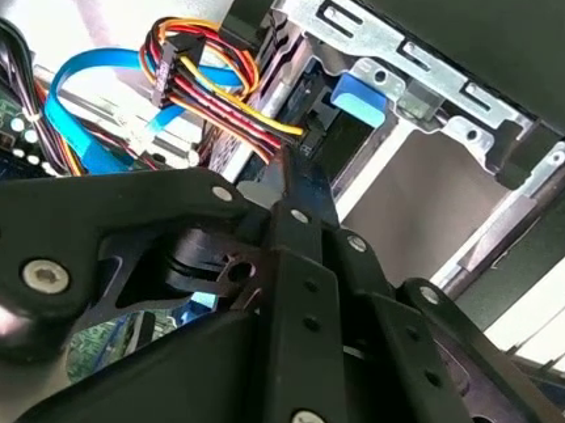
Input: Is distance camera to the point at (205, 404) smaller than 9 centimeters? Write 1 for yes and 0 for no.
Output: 1
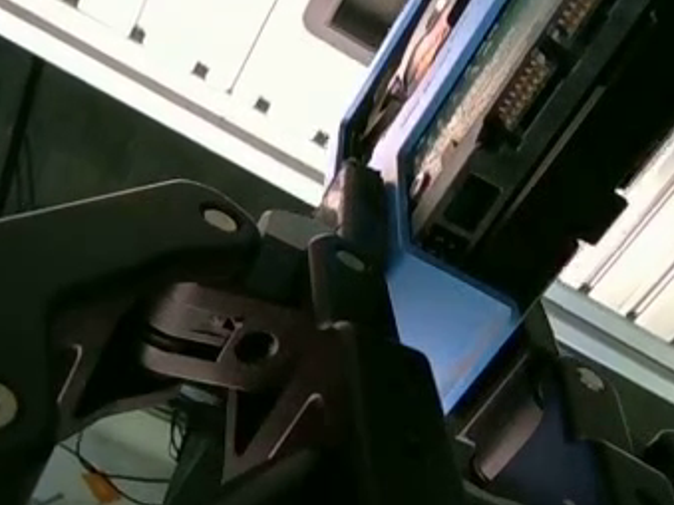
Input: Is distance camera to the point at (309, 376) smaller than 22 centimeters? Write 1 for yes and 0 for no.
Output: 1
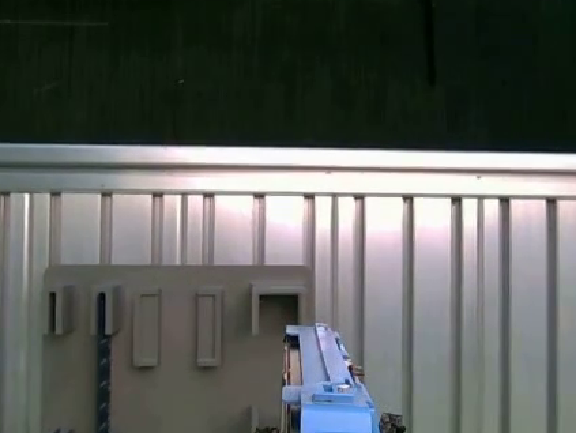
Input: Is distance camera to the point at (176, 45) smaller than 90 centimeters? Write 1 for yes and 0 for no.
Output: 0
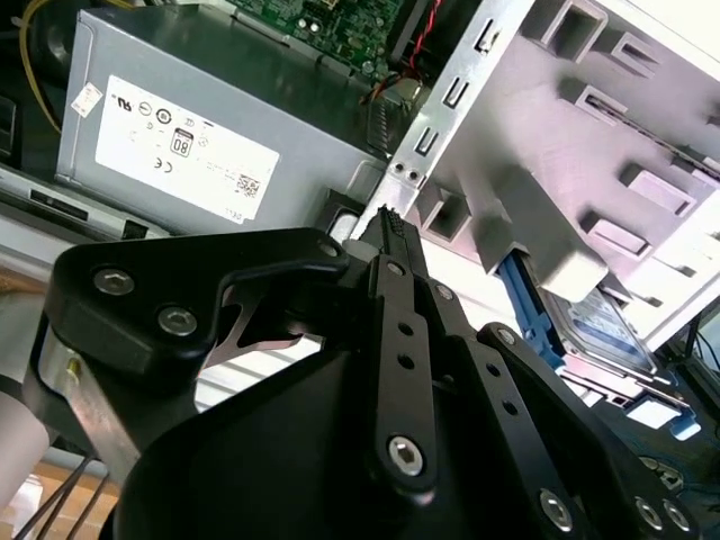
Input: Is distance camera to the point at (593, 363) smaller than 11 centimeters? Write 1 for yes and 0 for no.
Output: 0
